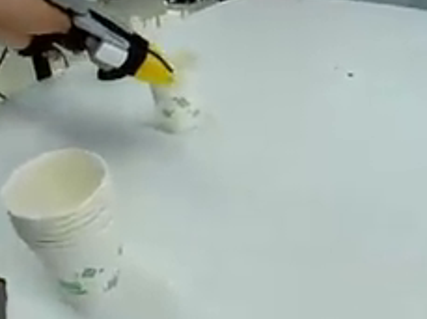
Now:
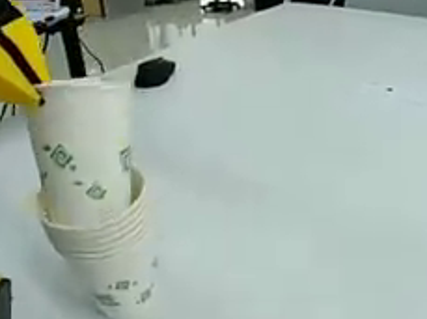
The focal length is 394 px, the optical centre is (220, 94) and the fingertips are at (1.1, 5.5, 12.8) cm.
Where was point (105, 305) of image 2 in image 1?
[72, 293]
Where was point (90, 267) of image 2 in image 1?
[56, 256]
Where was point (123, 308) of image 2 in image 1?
[91, 296]
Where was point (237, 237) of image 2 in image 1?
[205, 225]
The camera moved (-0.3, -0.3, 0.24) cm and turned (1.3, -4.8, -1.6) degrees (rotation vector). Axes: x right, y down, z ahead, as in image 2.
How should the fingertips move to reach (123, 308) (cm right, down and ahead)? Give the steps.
Same point in image 1: (91, 296)
Lens distortion: too large to triangulate
Depth by eye ≈ 24.6 cm
Right of the camera ≈ -6.9 cm
Down from the camera ≈ 15.3 cm
From the fingertips = (right, down, depth) - fingertips = (-6.9, 15.3, 24.6) - (1.1, 5.5, 12.8) = (-8.0, 9.8, 11.8) cm
Between the fingers? no
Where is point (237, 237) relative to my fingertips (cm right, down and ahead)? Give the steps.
Same point in image 1: (205, 225)
Lens distortion: small
Corrected for the turn = (205, 225) rotated by (-1.3, 4.8, 1.6) degrees = (234, 235)
Parallax in x = 234 - 237 = -3 px, too small to triangulate
Depth by eye ≈ 33.1 cm
Right of the camera ≈ 1.5 cm
Down from the camera ≈ 12.6 cm
From the fingertips = (right, down, depth) - fingertips = (1.5, 12.6, 33.1) - (1.1, 5.5, 12.8) = (0.4, 7.1, 20.3) cm
Between the fingers? no
